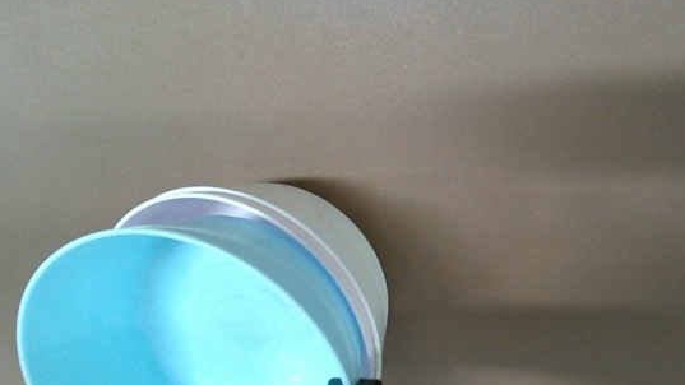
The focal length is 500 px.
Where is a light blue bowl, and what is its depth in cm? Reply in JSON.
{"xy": [184, 337], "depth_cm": 19.6}
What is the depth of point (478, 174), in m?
0.19
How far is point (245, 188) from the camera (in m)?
0.19
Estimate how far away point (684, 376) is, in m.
0.19
